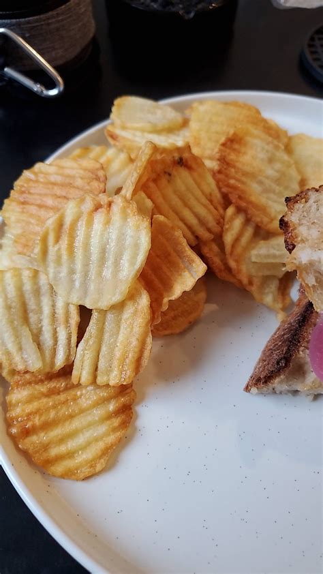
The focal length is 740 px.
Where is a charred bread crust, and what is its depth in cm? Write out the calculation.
Position in the image: (285, 344)
Edges: (248, 392), (312, 305)
Apparent size = sqrt((312 - 248)**2 + (392 - 305)**2) = 108 px
Real size ~ 4.8 cm
Distance from the camera = focal length * real size / apparent size = 740 * 4.8 / 108 = 32.9 cm
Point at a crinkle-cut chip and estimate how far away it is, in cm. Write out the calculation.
Position in the image: (68, 423)
Edges: (7, 413), (125, 431)
Apparent size = sqrt((125 - 7)**2 + (431 - 413)**2) = 119 px
Real size ~ 5.0 cm
Distance from the camera = focal length * real size / apparent size = 740 * 5.0 / 119 = 31.1 cm
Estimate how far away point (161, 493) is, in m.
0.301
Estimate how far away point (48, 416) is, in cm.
30.6
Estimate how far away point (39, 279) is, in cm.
31.8
